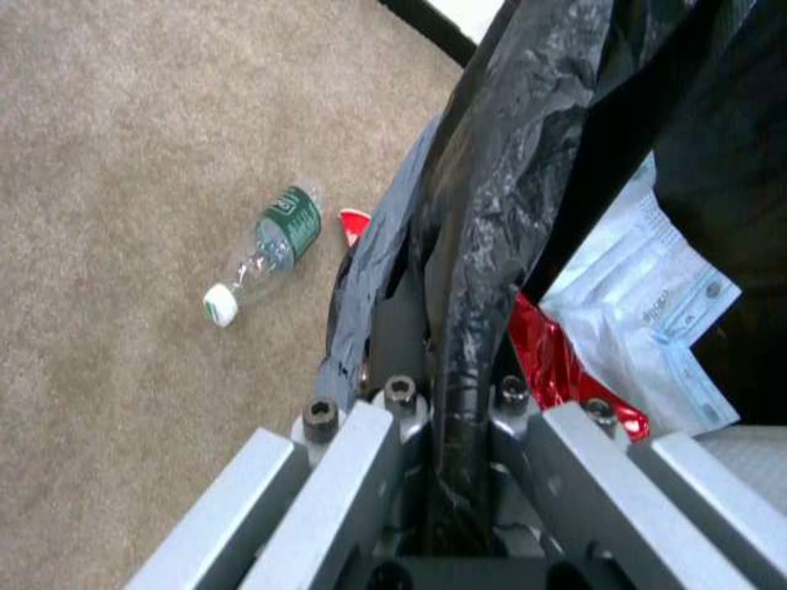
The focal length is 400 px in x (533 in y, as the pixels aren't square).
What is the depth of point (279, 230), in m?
0.451
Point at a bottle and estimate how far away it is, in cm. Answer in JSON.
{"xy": [288, 226], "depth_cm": 45.6}
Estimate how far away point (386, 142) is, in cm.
68.5
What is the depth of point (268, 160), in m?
0.546
